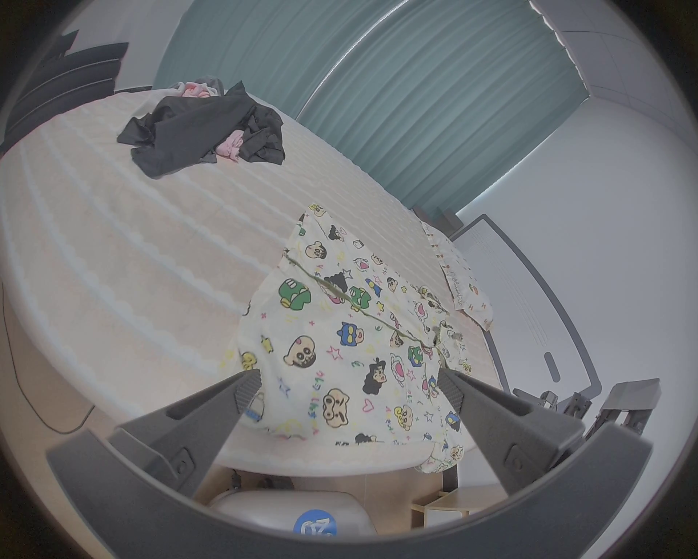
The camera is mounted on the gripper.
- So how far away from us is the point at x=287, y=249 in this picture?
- 31.8 cm
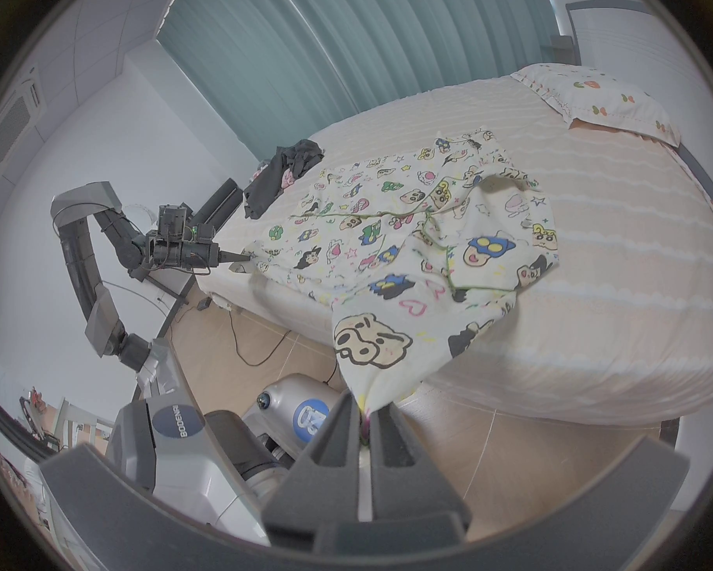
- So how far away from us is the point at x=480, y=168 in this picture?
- 27.2 cm
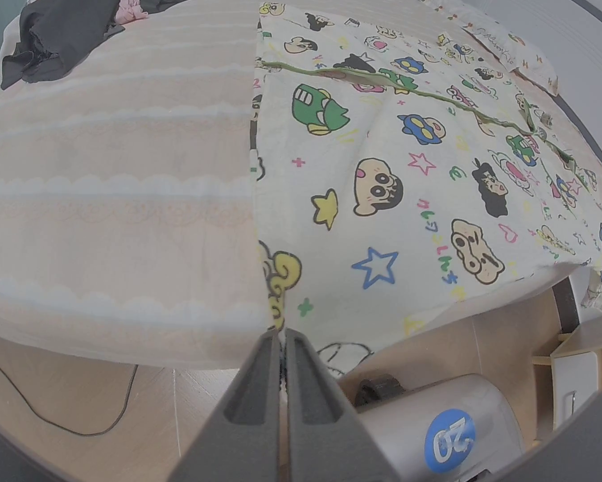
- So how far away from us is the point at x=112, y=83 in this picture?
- 16.2 cm
